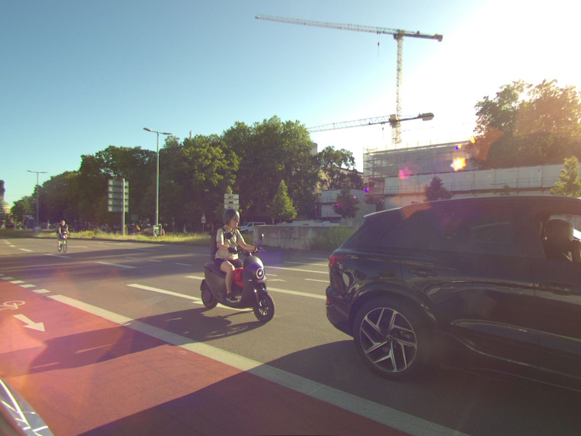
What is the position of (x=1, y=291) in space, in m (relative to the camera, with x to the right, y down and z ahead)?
(-6.50, 1.60, 8.29)

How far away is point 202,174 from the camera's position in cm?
6381

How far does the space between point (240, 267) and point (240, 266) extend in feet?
0.06

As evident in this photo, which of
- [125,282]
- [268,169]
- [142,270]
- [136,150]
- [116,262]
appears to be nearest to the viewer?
[125,282]

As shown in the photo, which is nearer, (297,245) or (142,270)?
(142,270)

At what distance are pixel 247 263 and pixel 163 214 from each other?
188 ft

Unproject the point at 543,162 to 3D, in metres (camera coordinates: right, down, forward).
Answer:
(32.80, -7.03, 46.31)

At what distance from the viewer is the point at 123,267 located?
12.4m

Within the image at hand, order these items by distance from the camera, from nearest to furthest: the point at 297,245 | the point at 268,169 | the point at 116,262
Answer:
the point at 116,262 → the point at 297,245 → the point at 268,169

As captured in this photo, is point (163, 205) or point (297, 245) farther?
point (163, 205)

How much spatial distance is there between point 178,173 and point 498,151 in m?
51.2

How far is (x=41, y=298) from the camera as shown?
7.35 m

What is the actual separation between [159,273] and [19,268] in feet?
18.7

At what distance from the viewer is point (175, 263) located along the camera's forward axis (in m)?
13.3

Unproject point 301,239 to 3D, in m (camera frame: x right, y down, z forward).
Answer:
(0.51, 1.00, 16.78)

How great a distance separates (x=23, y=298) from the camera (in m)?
7.47

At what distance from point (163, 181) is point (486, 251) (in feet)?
231

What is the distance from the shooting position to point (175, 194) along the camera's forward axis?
59267 mm

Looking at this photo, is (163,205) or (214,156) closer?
(163,205)

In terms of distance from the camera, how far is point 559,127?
4571cm

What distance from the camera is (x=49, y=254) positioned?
62.5 feet

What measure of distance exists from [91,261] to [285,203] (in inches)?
1078

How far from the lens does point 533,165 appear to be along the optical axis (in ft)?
137
